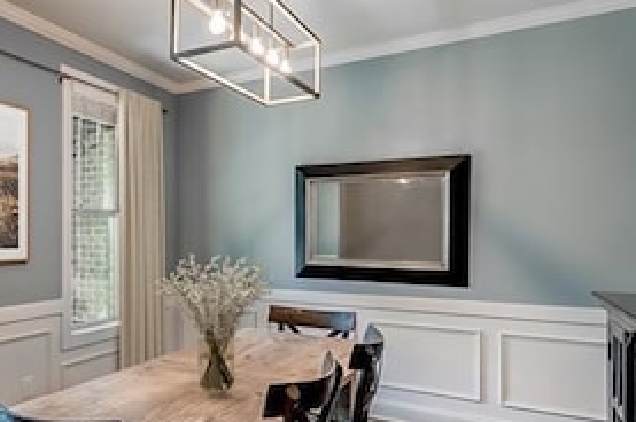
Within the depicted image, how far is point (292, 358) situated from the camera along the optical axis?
9.09 feet

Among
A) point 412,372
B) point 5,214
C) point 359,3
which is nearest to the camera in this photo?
point 5,214

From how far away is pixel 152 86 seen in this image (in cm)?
466

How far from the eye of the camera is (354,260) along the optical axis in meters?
4.40

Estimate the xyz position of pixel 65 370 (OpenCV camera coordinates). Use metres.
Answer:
(-1.75, 1.11, 3.45)

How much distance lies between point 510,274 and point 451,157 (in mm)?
870

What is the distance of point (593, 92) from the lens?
13.2 feet

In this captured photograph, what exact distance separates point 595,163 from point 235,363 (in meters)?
2.65

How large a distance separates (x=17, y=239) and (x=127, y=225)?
1.05 m

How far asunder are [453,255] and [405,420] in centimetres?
123

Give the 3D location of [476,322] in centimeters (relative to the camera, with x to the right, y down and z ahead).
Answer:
(97, 76, 414)

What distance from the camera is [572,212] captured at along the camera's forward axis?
4035 millimetres

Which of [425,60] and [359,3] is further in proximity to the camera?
[425,60]

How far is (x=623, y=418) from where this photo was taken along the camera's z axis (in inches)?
87.4

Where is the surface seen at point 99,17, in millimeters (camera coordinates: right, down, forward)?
(-1430, -1268, 3371)

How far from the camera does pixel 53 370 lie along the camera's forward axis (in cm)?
335

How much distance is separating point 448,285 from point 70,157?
2.80 meters

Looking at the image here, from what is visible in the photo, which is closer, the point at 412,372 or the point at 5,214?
the point at 5,214

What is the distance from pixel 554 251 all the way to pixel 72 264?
318 cm

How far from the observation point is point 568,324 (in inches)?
157

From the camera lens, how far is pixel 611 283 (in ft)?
12.9

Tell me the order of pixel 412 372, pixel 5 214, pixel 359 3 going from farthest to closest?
pixel 412 372 > pixel 359 3 > pixel 5 214

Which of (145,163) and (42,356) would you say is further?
(145,163)
